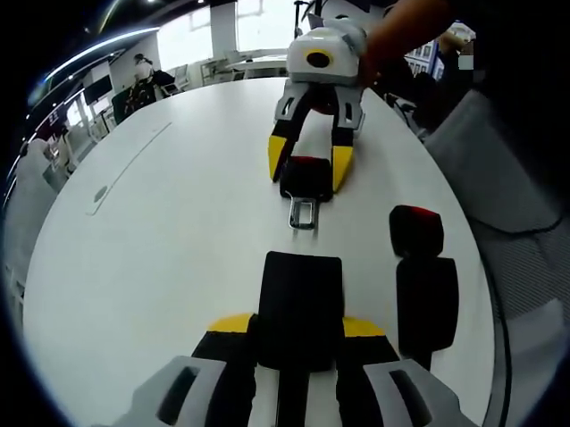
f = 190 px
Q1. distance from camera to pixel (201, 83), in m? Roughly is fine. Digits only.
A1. 3.22

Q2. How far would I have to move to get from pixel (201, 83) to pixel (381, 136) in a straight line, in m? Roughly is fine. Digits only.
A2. 4.57

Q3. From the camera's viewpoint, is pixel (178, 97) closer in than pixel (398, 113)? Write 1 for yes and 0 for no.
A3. 1

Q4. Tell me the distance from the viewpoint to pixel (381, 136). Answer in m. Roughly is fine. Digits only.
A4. 0.29

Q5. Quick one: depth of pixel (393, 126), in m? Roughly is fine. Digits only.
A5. 0.32

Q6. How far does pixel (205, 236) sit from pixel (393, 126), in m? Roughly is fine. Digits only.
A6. 0.40

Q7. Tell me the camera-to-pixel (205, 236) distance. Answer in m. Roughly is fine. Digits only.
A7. 0.17

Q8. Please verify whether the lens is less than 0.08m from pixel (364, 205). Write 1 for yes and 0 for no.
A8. 0

